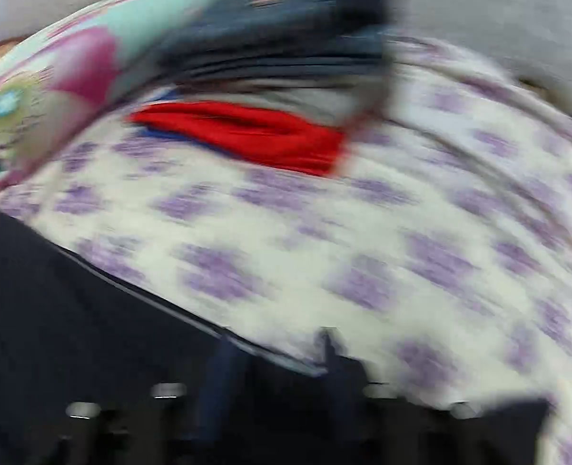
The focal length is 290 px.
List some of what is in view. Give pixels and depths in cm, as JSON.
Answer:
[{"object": "bed", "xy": [466, 223], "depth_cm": 26.2}, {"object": "pants", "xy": [37, 319], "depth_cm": 15.7}]

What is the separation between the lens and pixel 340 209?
255mm

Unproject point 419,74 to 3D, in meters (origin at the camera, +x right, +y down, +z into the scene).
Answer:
(0.171, -0.206, 0.310)

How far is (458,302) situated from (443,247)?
5.5 centimetres

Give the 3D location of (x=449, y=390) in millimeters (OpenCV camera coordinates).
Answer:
(123, 112, 168)

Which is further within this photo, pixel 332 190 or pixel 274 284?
pixel 332 190

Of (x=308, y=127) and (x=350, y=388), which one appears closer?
(x=350, y=388)

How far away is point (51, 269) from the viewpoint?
0.183 m

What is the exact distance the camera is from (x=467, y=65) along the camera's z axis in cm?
29.0

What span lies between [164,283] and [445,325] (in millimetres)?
217

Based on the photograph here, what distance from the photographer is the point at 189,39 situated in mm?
254

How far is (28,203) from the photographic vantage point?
0.216 m

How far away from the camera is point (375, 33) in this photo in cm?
21.2

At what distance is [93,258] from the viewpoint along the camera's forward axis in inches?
7.84

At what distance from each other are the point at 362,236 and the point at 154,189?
0.623 feet

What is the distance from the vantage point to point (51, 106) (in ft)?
0.734

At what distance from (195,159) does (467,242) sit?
0.283 metres

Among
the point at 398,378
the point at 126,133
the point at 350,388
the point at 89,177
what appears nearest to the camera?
the point at 350,388
